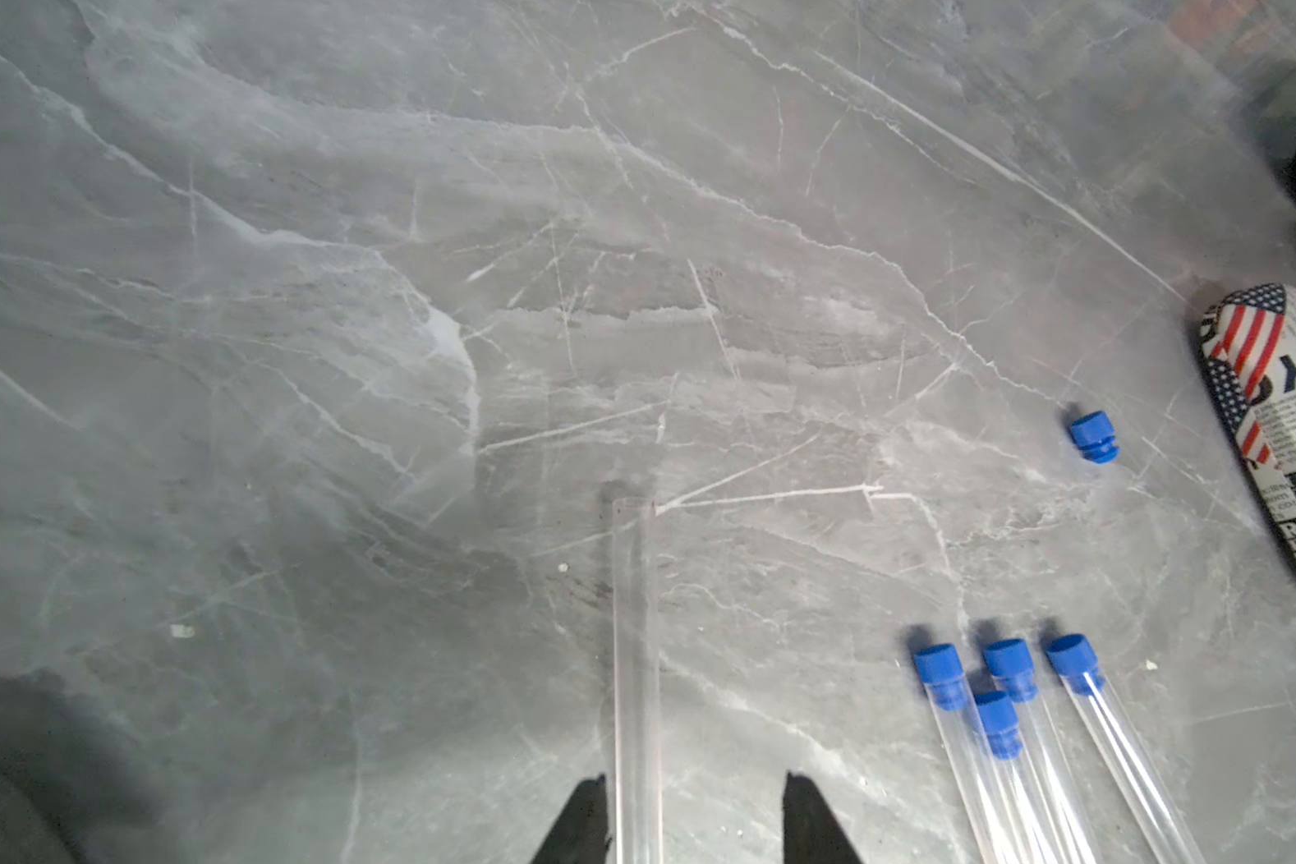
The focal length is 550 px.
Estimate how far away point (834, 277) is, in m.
0.247
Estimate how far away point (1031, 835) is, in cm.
21.1
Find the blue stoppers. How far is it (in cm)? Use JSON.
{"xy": [1010, 664], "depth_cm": 21.0}
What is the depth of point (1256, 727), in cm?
24.9
